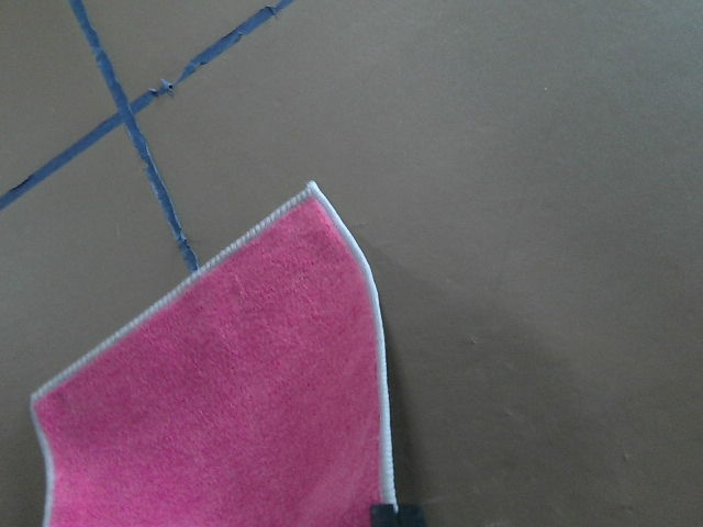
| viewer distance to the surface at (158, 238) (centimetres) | 34.2 |
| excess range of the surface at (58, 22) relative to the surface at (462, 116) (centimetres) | 10.1 |
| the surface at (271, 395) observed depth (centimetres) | 29.4 |
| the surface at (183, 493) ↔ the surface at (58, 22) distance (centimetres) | 36.8 |
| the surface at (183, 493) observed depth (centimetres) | 29.5 |
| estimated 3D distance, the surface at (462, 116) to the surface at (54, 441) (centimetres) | 33.6 |
